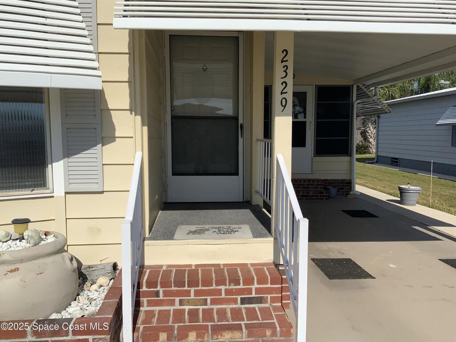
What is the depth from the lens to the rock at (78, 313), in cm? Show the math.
Opposite edges: (71, 314), (85, 314)
Physical size across the view ≈ 7.8 cm
Apparent size = 85 - 71 = 14 px
Focal length ≈ 380 px
Distance = focal length * physical size / apparent size = 380 * 7.8 / 14 = 211.7 cm
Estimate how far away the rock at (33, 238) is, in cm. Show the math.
Opposite edges: (23, 237), (41, 237)
Physical size across the view ≈ 11.1 cm
Apparent size = 41 - 23 = 18 px
Distance = focal length * physical size / apparent size = 380 * 11.1 / 18 = 234.3 cm
